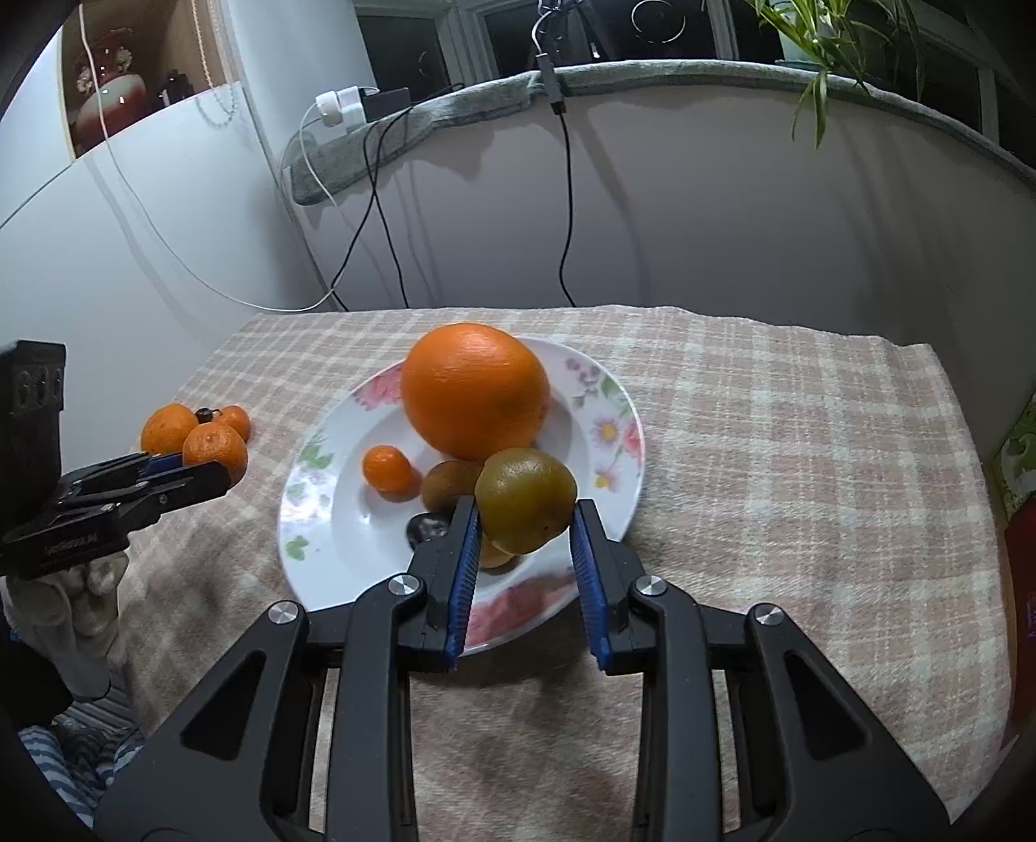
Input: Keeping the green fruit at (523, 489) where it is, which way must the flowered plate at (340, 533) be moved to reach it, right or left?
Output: Right.
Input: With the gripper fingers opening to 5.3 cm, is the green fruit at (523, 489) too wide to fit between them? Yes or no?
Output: No.
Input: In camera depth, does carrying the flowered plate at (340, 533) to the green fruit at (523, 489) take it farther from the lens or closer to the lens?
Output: Closer.
